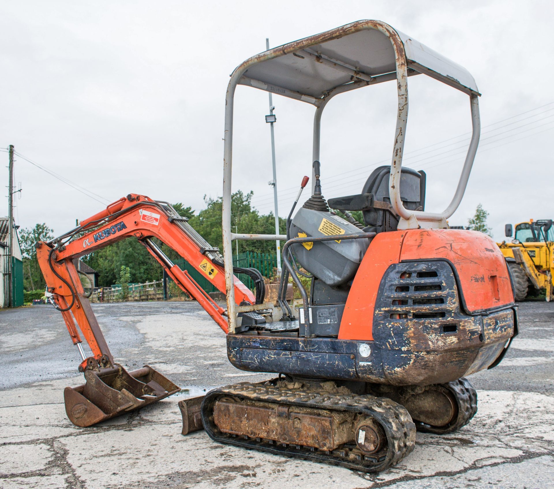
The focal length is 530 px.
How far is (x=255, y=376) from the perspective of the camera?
6.70 m

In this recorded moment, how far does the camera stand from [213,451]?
13.2ft

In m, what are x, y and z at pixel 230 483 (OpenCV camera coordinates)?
(-0.29, 1.52, 3.38)

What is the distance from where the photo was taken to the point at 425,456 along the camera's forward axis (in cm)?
383

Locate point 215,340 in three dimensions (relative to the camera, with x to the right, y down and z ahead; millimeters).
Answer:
(-1189, 1860, 10320)

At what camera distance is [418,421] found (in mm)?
4441

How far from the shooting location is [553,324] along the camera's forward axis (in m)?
10.9

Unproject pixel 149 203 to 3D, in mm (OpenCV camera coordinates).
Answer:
(-1243, -394, 5172)

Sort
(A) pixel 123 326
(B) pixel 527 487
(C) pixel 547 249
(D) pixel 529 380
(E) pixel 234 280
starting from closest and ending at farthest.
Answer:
1. (B) pixel 527 487
2. (E) pixel 234 280
3. (D) pixel 529 380
4. (A) pixel 123 326
5. (C) pixel 547 249

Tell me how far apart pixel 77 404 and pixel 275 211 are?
43.4ft

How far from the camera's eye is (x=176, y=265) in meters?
5.29

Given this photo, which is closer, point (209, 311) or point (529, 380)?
point (209, 311)

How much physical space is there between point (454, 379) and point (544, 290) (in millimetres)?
16261

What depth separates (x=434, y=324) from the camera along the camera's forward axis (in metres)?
3.28

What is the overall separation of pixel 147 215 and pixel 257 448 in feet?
8.05

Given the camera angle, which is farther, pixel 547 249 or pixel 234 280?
pixel 547 249

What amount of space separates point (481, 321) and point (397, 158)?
1.16 metres

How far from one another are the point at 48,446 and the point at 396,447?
280 cm

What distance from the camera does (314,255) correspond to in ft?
13.0

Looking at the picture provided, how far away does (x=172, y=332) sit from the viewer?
11602 mm

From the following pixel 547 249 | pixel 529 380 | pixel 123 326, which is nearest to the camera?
pixel 529 380

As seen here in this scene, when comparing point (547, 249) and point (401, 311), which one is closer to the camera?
point (401, 311)

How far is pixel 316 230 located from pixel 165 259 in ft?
6.98
